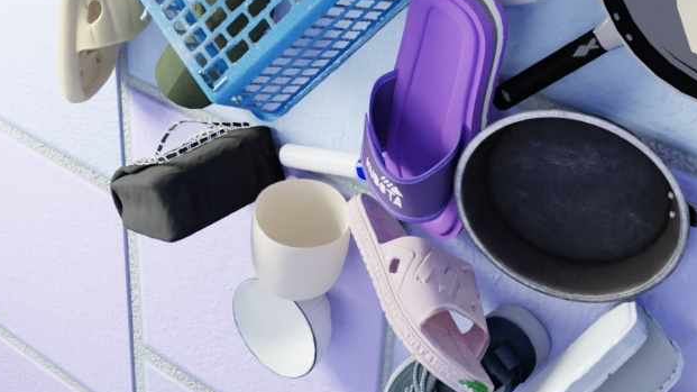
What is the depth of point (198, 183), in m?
0.981
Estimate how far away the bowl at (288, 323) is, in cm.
109.7
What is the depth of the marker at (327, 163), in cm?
100.0
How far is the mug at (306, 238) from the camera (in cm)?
103.1
